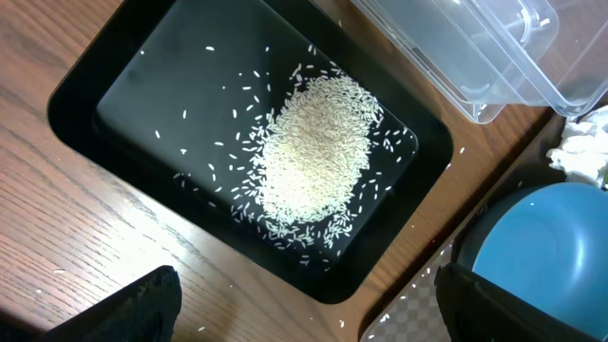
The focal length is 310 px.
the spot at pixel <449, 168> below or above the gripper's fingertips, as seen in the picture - above
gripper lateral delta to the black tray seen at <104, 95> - 6.2in to the left
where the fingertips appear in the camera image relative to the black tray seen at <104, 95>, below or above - below
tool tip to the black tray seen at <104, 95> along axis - 6.7in
